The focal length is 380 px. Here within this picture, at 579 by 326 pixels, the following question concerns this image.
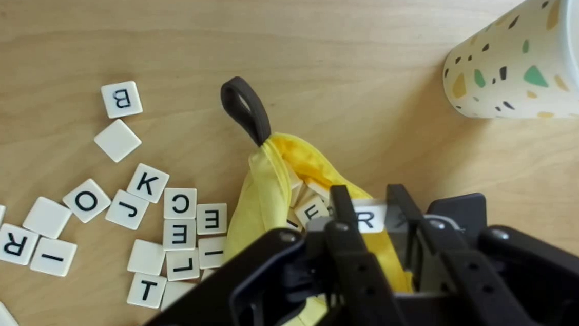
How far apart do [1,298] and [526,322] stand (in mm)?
255

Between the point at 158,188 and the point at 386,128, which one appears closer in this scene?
the point at 158,188

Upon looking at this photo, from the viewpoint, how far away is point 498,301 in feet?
0.27

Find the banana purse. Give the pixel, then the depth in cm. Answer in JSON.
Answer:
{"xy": [258, 198], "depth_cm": 20.5}

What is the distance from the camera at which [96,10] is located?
22.6 centimetres

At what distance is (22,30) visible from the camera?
0.22 m

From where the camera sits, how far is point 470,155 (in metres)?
0.28

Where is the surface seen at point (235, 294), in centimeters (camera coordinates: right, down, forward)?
(-1.3, 3.3, 9.4)

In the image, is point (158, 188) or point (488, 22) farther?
point (488, 22)

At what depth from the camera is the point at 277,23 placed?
0.25 metres

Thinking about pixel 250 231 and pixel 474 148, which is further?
pixel 474 148

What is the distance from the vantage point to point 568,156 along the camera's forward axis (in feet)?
1.01

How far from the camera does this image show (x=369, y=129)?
0.27 metres

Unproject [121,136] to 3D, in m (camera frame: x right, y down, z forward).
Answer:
(-0.099, -0.015, 0.226)

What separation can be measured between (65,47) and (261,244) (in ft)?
0.61

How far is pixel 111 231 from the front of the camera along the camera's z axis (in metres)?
0.23

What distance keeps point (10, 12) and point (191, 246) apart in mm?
167

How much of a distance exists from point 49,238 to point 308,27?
0.671 feet
